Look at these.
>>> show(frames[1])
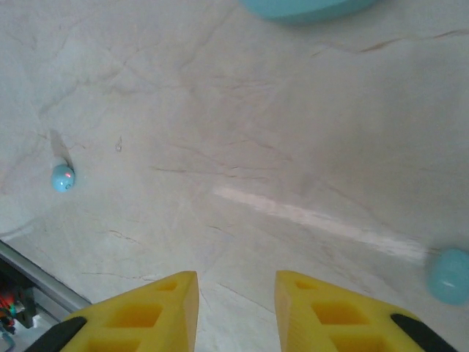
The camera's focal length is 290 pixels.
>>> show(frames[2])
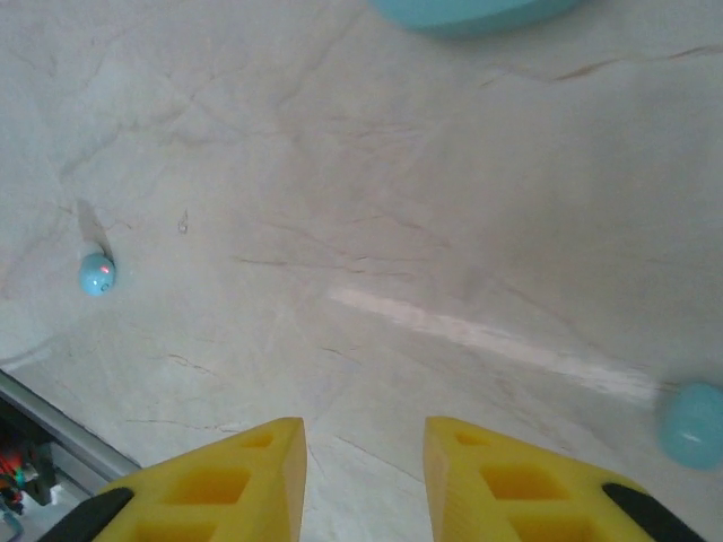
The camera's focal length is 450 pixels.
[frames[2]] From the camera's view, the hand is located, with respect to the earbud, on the right.
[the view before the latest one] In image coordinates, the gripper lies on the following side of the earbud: right.
